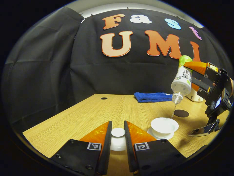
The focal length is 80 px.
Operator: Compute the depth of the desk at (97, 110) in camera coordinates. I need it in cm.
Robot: 41.0 cm
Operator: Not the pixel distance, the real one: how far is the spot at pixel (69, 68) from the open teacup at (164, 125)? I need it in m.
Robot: 0.844 m
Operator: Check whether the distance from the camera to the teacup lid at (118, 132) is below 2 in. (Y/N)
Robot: N
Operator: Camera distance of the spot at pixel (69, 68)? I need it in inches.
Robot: 25.4 in
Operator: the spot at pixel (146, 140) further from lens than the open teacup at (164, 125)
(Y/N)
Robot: N
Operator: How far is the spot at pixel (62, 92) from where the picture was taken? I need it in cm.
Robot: 56.2 cm
